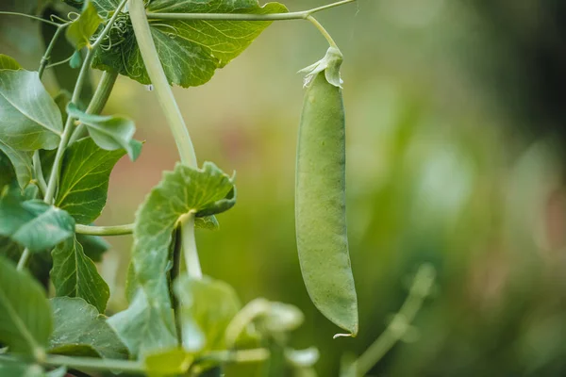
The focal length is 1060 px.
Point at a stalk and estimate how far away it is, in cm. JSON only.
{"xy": [97, 100], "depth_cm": 32.5}
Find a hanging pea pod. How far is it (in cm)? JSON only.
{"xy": [324, 194], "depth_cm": 29.8}
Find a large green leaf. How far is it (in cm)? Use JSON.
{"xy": [158, 243], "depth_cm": 26.5}
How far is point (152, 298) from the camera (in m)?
0.260
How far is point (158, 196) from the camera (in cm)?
26.3
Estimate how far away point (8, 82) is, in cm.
30.1
